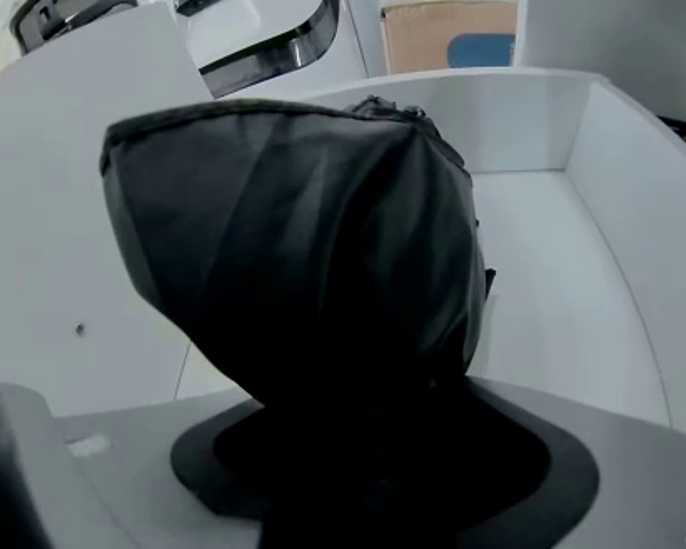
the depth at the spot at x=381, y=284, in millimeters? 70 mm
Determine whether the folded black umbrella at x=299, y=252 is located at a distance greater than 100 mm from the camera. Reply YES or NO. NO
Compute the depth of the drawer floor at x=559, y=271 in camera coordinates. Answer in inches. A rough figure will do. 4 in
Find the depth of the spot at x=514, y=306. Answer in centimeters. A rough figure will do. 12 cm
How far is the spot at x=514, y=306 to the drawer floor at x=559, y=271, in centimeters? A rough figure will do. 4 cm
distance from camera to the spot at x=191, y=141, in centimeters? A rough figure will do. 5 cm
